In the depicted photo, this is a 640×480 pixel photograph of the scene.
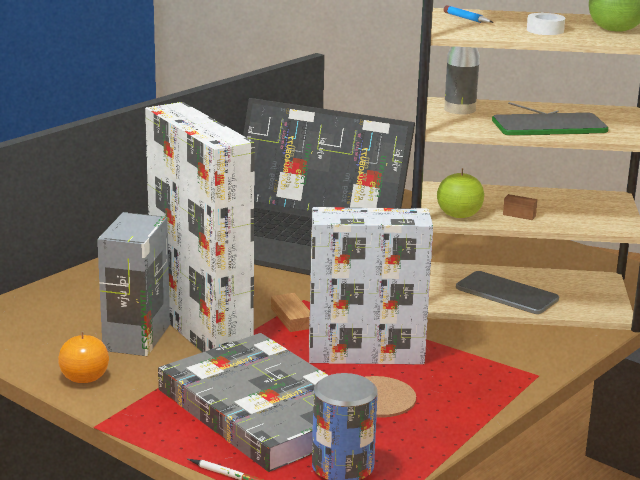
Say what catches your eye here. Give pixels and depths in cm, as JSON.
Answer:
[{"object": "can", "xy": [344, 427], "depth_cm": 149.2}]

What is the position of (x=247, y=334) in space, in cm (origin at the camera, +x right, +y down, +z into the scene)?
(-9.9, 13.0, 179.5)

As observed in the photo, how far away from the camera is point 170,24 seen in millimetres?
4557

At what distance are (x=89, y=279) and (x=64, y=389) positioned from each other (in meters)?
0.341

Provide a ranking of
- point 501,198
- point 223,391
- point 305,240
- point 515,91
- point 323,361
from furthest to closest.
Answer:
point 515,91 > point 305,240 > point 501,198 > point 323,361 > point 223,391

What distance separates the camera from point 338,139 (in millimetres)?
2232

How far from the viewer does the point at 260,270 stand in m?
2.071

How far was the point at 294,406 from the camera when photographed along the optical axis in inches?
63.78

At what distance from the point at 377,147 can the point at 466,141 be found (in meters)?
0.404

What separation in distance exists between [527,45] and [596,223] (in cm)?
30.1

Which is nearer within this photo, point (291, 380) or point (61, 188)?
point (291, 380)

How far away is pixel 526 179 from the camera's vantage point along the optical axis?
4340 millimetres

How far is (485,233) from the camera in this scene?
1870 millimetres

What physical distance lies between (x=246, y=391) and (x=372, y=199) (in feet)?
2.113

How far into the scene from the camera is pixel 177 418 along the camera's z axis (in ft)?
5.418

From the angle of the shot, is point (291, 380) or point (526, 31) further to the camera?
point (526, 31)

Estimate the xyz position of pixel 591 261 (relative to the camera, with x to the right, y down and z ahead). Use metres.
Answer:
(0.443, 0.035, 2.135)

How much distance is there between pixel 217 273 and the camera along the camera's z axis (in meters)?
1.731
